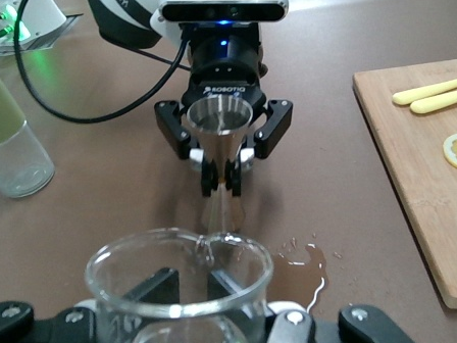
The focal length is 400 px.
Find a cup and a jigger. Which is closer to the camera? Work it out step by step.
Cup: pixel (181, 295), depth ≈ 14.1 cm
Jigger: pixel (218, 119), depth ≈ 28.5 cm
Compare the depths: 14.1 < 28.5
Answer: cup
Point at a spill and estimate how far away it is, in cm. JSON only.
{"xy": [298, 281], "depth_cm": 34.1}
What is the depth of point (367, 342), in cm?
9.9
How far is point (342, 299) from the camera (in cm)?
32.1
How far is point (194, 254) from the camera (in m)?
0.160
